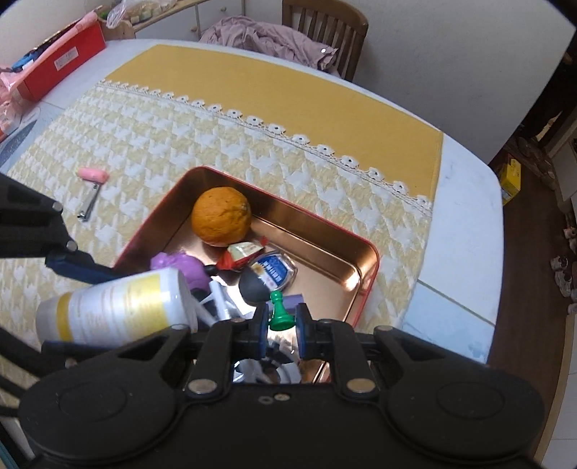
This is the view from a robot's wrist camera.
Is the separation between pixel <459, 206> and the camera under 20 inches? yes
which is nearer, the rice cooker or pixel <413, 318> can't see any rice cooker
